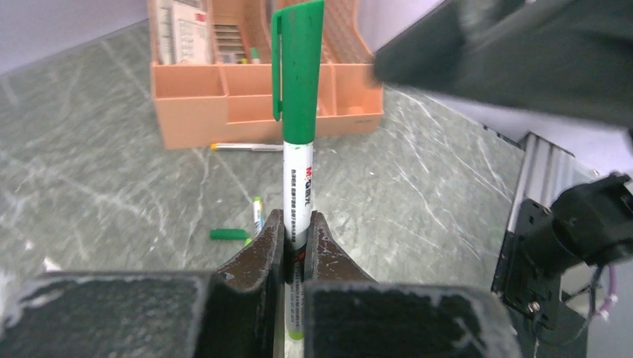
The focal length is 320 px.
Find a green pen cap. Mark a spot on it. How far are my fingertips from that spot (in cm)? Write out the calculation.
Where the fingertips would meet: pixel (302, 219), depth ≈ 14.9 cm
Green pen cap: pixel (297, 20), depth ≈ 8.7 cm
Ahead = object depth − fingertip depth = 8.7 − 14.9 = -6.2 cm
Right of the fingertips ≈ 0.1 cm
Down from the fingertips ≈ -6.1 cm
Distance = √(ahead² + right² + down²) = √((-6.2)² + 0.1² + (-6.1)²) = 8.7 cm
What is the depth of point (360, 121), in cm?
50.8
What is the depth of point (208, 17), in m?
0.503
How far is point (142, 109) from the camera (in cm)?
46.7
